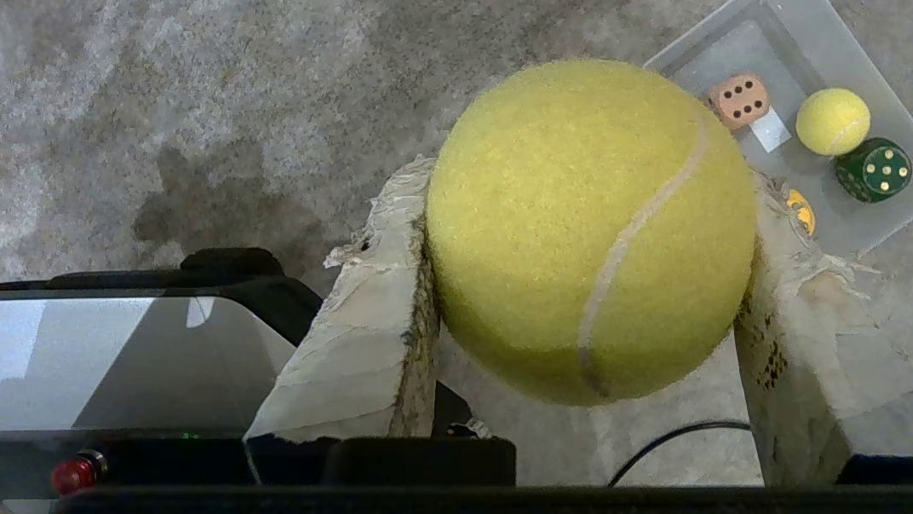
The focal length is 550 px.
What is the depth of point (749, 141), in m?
0.577
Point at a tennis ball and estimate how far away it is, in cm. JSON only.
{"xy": [833, 114], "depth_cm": 51.9}
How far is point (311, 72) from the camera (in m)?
0.601
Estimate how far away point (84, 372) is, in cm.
37.0
